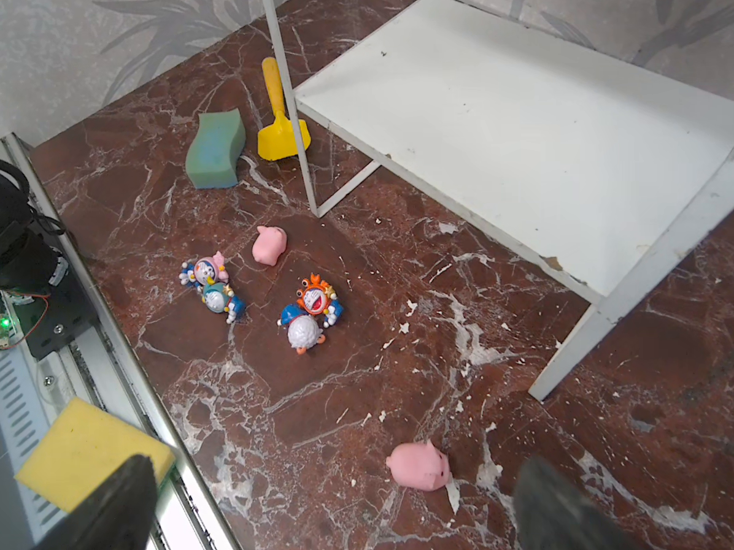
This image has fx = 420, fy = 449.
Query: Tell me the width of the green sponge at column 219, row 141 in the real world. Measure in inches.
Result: 2.6 in.
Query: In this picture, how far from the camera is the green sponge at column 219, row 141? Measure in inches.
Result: 21.6 in.
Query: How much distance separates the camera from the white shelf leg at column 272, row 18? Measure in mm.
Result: 310 mm.
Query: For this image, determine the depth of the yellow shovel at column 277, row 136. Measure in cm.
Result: 57.7 cm.
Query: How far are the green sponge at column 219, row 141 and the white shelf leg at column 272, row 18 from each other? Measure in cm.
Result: 26.3 cm.
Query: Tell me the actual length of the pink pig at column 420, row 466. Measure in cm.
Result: 4.5 cm.
